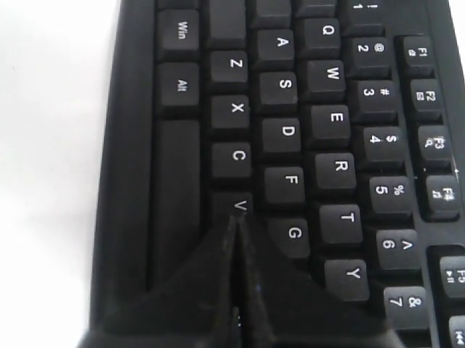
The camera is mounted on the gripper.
Project the fingertip-to-keyboard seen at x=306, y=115 vector onto the approach axis: how long is it? Reply in plain English.
1.3 in ahead.
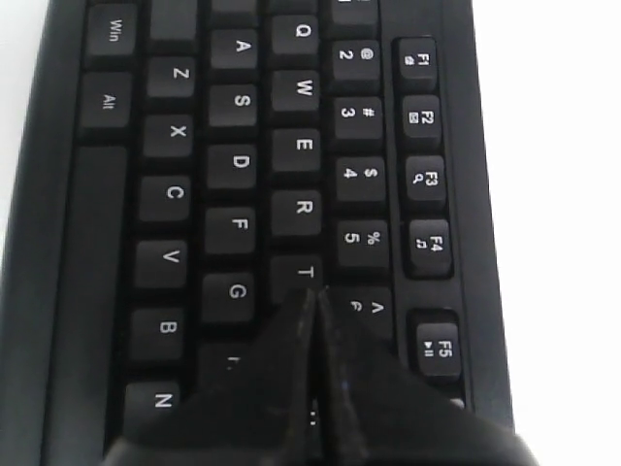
Project the fingertip-to-keyboard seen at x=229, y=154 vector onto the approach axis: how long is it? Reply in plain English.
1.5 in ahead.
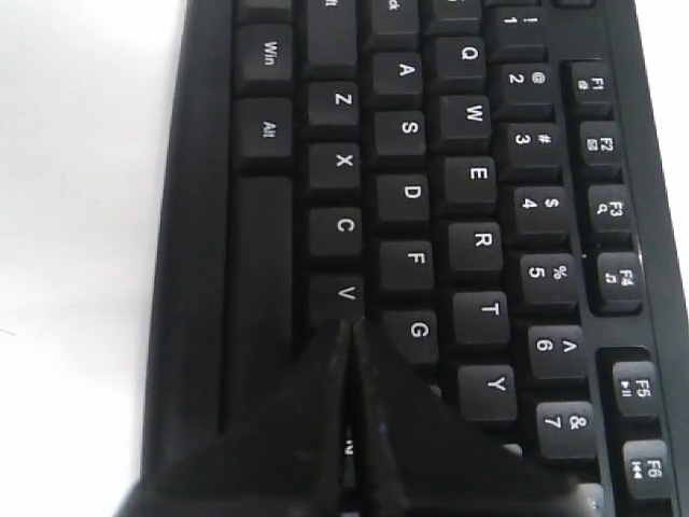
Project the fingertip-to-keyboard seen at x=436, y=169 vector onto the approach axis: how long is it? Reply in plain English.
1.8 in ahead.
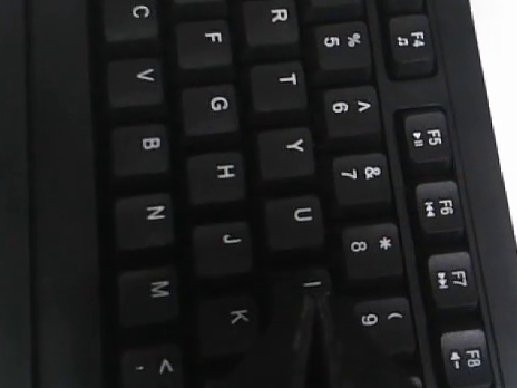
Project the fingertip-to-keyboard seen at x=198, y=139 vector onto the approach axis: how long is it? Reply in plain English.
1.7 in ahead.
